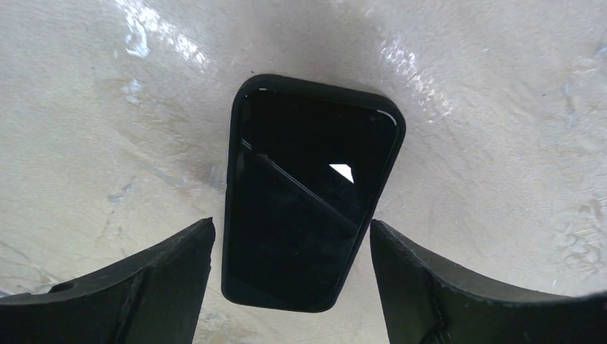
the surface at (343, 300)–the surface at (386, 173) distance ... 11.7 cm
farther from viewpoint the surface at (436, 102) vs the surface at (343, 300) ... the surface at (343, 300)
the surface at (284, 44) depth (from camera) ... 12.5 cm
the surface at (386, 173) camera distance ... 14.8 cm
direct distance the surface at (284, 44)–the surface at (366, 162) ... 6.3 cm
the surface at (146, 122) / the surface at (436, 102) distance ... 13.5 cm
